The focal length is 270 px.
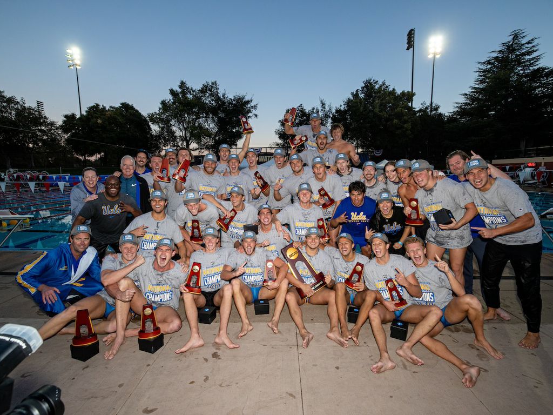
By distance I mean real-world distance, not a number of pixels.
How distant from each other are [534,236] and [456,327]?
163 cm

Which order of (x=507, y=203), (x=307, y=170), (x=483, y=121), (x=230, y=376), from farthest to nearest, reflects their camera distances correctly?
1. (x=483, y=121)
2. (x=307, y=170)
3. (x=507, y=203)
4. (x=230, y=376)

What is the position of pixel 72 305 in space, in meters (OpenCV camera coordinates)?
(-2.85, 1.36, 3.75)

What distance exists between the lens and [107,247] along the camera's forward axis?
4939mm

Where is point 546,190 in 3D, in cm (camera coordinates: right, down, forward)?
(2019, -128, 2064)

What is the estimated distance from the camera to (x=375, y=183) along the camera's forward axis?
5.73 m

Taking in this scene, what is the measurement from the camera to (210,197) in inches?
217

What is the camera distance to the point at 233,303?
198 inches

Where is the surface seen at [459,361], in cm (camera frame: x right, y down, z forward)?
(206, 173, 309)

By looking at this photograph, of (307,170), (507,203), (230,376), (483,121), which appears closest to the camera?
(230,376)

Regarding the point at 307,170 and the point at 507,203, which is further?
the point at 307,170

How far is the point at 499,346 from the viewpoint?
3587 mm

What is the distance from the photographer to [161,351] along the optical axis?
3.52m

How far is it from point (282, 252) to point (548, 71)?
46601 mm

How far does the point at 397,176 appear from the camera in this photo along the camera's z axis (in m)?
5.09

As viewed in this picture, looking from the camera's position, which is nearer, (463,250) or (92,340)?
(92,340)

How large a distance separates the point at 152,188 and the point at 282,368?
489 cm

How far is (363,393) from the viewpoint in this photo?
9.11 feet

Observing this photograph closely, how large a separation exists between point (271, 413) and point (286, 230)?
2748mm

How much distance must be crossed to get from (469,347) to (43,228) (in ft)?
50.5

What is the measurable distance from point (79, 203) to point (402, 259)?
5.96m

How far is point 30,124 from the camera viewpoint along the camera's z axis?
4502cm

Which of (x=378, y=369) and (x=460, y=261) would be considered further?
(x=460, y=261)
